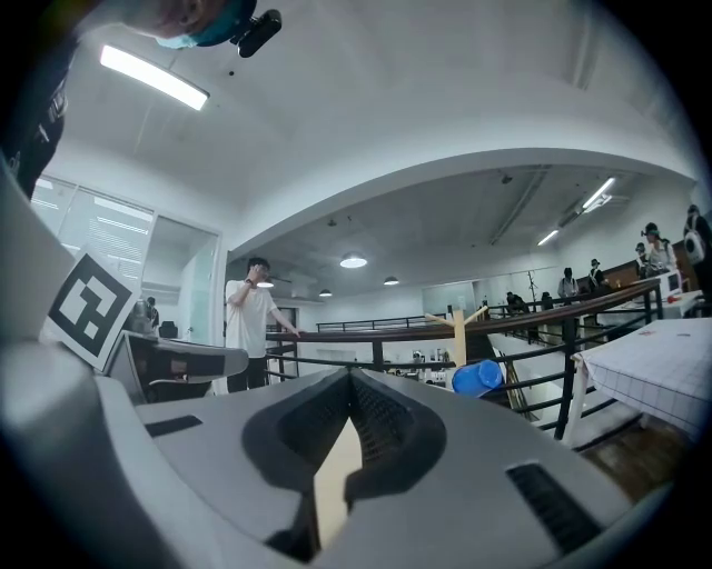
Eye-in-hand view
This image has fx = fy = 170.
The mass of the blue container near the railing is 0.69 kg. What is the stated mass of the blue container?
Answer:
The stated mass of the blue container is 0.69 kg.
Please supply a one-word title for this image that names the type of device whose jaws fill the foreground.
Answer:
Gripper
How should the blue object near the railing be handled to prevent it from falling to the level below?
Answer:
Grasp it firmly but gently.
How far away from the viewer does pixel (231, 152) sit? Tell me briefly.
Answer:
Roughly 174 cm.
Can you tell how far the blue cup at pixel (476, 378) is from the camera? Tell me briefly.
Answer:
Somewhere near 21 cm.
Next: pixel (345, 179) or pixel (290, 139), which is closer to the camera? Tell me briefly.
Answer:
Pixel (345, 179), by the look of it.
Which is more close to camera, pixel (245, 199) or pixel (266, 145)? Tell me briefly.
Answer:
It looks like pixel (266, 145) is nearer.
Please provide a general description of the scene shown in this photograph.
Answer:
The photograph shows a bright indoor space with white walls and ceiling lights, viewed through a wide-angle lens with a gripper in the foreground. A curved railing with dark bars runs across the upper level, and a person in a white top stands beside it. Several other people are visible in the background on the right.
